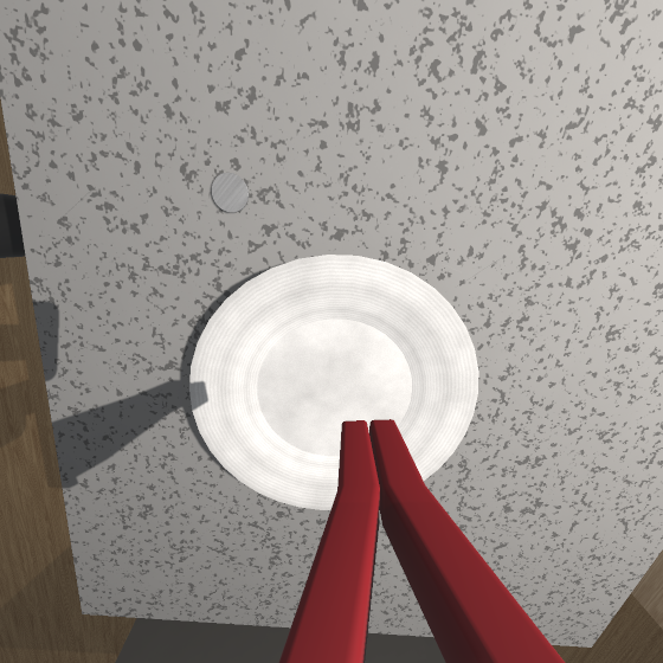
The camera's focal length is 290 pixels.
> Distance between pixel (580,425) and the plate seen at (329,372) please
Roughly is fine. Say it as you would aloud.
two hundred twenty-three millimetres
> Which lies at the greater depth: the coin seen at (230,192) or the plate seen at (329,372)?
the plate
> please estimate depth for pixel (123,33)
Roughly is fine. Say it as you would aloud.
one hundred fifty-seven millimetres
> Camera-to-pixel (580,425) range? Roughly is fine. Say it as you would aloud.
two hundred forty-eight millimetres
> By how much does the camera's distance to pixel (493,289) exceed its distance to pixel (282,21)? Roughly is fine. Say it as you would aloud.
fifty millimetres
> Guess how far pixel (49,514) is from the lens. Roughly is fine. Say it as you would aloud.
one thousand four hundred thirty-two millimetres
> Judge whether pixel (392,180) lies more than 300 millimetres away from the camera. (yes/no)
no
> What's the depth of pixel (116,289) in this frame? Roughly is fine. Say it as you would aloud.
two hundred millimetres
